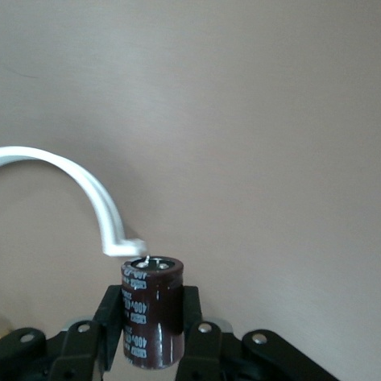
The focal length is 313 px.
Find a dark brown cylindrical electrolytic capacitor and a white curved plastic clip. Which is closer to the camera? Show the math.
Dark brown cylindrical electrolytic capacitor: pixel (151, 311), depth ≈ 13.5 cm
White curved plastic clip: pixel (21, 153), depth ≈ 25.0 cm
Compare the depths: 13.5 < 25.0
Closer to the camera: dark brown cylindrical electrolytic capacitor
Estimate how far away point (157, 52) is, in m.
0.262
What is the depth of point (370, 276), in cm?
25.8
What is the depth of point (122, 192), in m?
0.265
